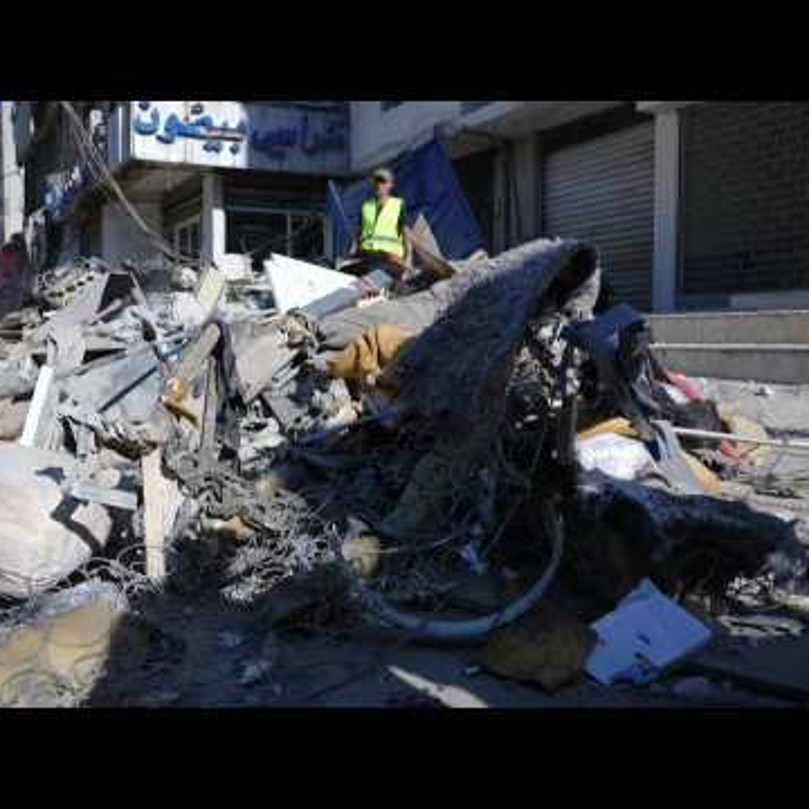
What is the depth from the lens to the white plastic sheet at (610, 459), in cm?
375.6
